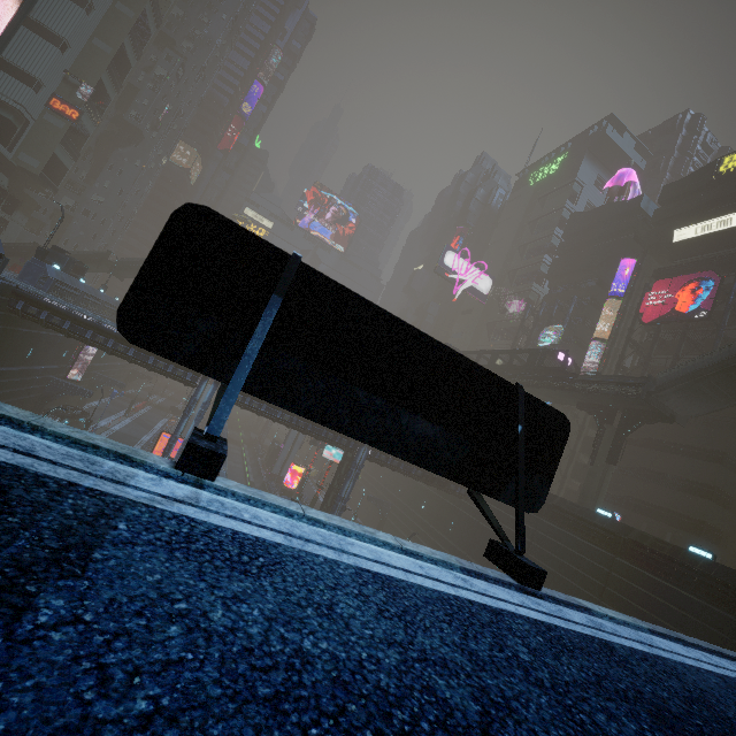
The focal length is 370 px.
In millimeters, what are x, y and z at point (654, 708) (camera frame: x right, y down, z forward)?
(2322, 2760, 2979)

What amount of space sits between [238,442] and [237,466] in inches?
727

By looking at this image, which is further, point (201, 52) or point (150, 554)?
point (201, 52)

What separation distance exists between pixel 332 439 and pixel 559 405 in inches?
1246

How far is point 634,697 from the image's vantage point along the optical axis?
302 cm

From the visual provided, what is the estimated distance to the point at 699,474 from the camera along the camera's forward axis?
99.3ft

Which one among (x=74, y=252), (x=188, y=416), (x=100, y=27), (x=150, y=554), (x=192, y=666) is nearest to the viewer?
(x=192, y=666)

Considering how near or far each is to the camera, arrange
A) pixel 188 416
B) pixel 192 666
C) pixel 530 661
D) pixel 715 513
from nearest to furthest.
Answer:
pixel 192 666, pixel 530 661, pixel 188 416, pixel 715 513

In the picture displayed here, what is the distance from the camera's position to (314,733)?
1397 millimetres

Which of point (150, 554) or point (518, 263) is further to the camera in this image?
point (518, 263)

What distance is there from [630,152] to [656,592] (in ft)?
270

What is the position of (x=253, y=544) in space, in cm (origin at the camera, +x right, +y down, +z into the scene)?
(-84, 129, 269)

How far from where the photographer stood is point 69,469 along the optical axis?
2559mm

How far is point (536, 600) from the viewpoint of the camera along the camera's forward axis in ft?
15.1

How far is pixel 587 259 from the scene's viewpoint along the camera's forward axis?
52094 mm

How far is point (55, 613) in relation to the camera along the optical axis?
1408mm

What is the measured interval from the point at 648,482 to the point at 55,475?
42.3 meters

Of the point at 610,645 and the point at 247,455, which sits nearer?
the point at 610,645

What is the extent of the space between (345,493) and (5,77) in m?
60.6

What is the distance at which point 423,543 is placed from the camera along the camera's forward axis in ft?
129

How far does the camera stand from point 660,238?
43.2 m

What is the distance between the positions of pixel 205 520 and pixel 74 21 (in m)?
69.2

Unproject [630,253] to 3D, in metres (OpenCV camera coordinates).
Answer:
(34.05, -14.83, 47.69)
